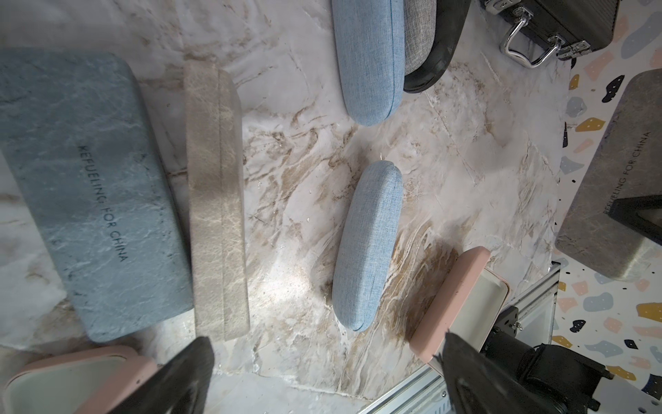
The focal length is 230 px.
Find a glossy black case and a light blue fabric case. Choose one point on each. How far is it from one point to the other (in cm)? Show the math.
Glossy black case: at (440, 53), depth: about 20.9 cm
Light blue fabric case: at (367, 243), depth: about 21.2 cm
Gap across the image: about 17.4 cm
Depth gap = 21.2 - 20.9 = 0.3 cm
Distance = sqrt(gap across the image^2 + depth gap^2) = sqrt(17.4^2 + 0.3^2) = 17.4 cm
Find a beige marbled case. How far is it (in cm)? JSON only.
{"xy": [217, 201], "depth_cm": 13.7}
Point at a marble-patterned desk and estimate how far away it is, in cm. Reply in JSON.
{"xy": [304, 161], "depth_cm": 22.8}
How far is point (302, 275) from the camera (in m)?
0.24
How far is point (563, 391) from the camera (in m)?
0.32
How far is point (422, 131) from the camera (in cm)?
29.4
